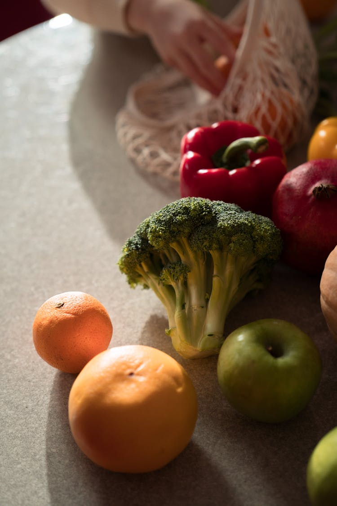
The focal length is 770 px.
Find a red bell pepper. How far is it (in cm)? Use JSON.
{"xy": [231, 165], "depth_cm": 74.9}
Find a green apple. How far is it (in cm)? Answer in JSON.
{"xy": [268, 369], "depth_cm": 56.2}
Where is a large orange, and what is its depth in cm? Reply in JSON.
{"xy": [132, 409], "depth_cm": 53.3}
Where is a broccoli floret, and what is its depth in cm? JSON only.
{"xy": [200, 265], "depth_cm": 64.7}
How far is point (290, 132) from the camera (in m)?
0.849
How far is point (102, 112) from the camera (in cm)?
97.6
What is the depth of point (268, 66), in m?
0.821
